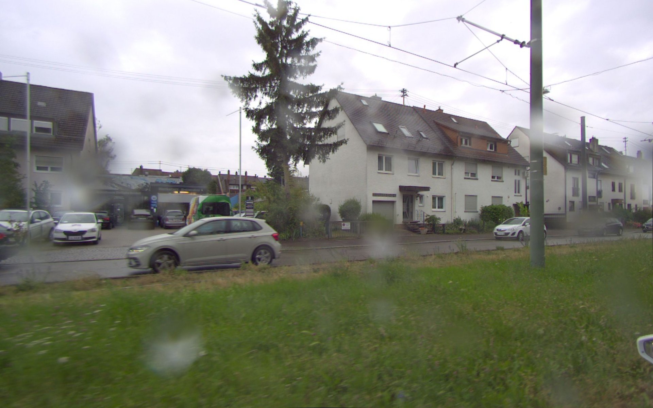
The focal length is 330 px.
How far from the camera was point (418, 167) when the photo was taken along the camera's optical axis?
27.7 metres

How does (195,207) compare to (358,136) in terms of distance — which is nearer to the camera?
(195,207)

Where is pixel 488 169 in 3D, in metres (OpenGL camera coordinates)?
(15.40, 3.43, -32.26)

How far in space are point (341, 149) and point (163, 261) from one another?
21.1 meters

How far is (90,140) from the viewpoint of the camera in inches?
1495

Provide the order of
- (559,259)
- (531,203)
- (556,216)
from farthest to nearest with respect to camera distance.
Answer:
1. (556,216)
2. (559,259)
3. (531,203)

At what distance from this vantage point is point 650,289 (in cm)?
481

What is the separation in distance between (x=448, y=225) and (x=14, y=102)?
132 feet

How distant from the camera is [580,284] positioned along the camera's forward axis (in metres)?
5.61

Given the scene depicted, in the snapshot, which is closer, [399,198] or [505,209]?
[399,198]

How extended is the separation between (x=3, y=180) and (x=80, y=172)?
5.91m

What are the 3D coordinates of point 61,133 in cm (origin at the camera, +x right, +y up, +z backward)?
(-2416, 637, -3024)

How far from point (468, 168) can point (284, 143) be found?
1953 cm

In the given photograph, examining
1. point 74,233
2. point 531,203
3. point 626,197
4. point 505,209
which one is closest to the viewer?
point 531,203

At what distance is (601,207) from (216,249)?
49048 mm

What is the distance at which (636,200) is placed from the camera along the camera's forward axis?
159 ft

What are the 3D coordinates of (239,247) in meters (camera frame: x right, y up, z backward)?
(-2.46, -1.07, -9.25)

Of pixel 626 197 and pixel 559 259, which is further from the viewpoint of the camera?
pixel 626 197

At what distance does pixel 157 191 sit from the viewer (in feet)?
105

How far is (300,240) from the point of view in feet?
58.2

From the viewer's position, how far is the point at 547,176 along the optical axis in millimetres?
40332

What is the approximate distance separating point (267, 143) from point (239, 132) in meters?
2.44

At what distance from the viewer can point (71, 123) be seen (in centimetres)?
3160
